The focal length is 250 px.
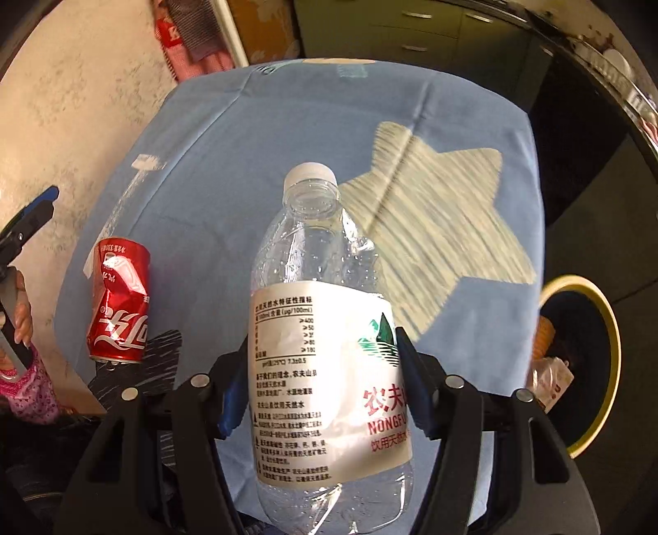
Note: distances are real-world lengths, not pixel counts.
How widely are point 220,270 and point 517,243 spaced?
0.258 m

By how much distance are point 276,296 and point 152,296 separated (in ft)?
0.597

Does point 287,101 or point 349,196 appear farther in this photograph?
point 287,101

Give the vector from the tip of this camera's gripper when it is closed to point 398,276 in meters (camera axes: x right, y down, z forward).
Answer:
(0.051, -0.032, 0.049)

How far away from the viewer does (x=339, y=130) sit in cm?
24.1

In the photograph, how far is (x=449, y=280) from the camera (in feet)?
0.565

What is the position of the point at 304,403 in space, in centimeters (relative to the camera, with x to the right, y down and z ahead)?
(-0.7, 4.4, 7.5)

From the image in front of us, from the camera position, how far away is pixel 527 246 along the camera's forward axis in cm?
17.3

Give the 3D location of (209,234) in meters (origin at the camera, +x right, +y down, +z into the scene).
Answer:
(-0.107, -0.032, 0.214)

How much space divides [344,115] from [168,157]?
240 millimetres

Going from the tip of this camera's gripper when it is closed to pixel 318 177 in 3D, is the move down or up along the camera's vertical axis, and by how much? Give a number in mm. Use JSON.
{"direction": "up", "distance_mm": 88}

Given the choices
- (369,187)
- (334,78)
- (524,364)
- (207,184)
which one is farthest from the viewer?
(334,78)

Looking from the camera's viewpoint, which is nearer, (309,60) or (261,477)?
(261,477)

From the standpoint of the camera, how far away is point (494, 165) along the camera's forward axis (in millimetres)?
202

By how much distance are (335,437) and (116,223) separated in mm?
355

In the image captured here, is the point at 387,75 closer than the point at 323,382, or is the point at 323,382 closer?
the point at 323,382

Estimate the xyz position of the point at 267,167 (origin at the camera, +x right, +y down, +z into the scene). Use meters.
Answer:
(-0.059, -0.102, 0.233)

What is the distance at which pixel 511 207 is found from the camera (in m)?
0.186

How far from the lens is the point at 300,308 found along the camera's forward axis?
0.089 metres

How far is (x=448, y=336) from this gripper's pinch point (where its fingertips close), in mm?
89

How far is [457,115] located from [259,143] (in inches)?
9.05

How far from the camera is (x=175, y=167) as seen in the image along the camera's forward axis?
0.262 metres

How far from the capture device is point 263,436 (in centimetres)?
7.4

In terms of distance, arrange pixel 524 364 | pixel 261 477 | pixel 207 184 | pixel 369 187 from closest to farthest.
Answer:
pixel 261 477, pixel 524 364, pixel 369 187, pixel 207 184

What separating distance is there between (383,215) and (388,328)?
12.2 cm

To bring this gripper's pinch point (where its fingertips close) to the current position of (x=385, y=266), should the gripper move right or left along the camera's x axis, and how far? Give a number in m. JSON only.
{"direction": "right", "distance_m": 0.042}

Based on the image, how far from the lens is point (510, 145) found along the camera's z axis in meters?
0.203
